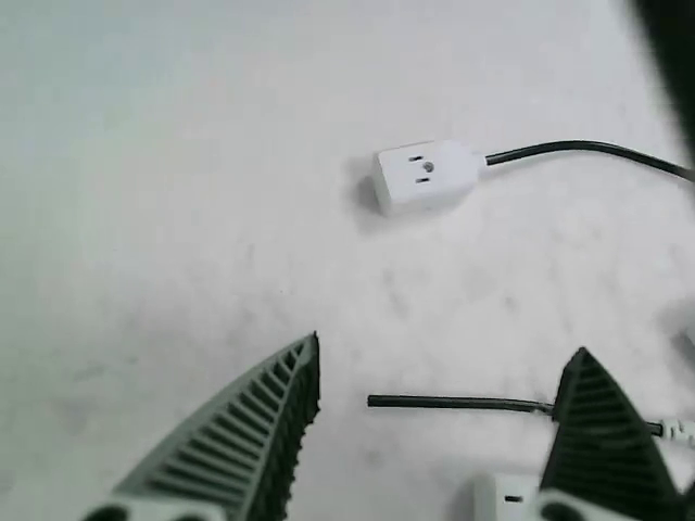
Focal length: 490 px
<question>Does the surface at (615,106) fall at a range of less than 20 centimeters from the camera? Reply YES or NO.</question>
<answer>NO</answer>
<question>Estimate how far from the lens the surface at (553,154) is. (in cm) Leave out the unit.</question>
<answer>27.8</answer>
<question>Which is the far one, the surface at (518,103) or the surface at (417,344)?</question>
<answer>surface at (518,103)</answer>
